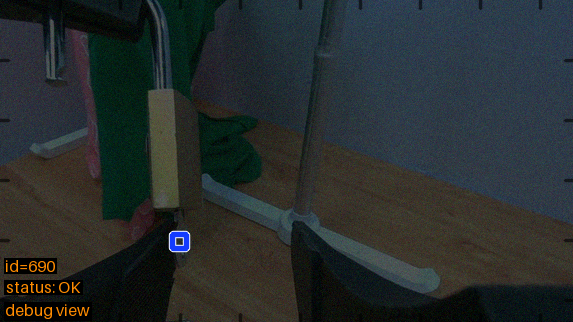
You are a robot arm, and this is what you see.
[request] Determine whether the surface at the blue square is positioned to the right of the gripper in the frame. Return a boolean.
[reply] False
